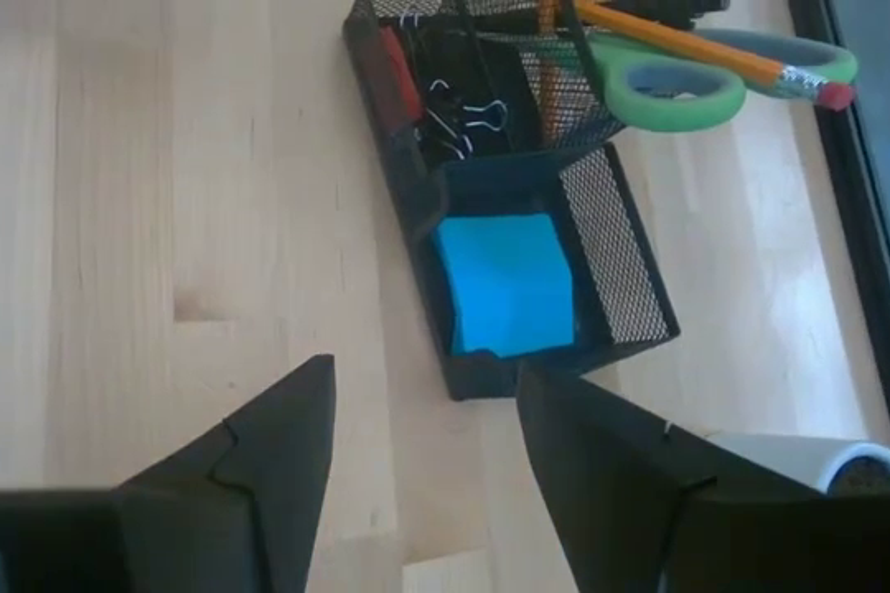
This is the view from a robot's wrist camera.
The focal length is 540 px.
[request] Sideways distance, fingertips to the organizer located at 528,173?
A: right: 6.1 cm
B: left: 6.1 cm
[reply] A: right: 6.1 cm
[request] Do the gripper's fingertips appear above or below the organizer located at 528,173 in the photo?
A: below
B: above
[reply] A: below
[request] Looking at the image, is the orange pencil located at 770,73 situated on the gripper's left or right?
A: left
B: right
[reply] B: right
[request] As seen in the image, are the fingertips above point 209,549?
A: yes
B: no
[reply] A: yes
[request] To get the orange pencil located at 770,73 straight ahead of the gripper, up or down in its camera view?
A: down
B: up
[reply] B: up
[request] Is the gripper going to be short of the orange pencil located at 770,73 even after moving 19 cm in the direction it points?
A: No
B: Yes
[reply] A: No
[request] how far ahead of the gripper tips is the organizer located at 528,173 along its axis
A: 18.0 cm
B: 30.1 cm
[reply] A: 18.0 cm
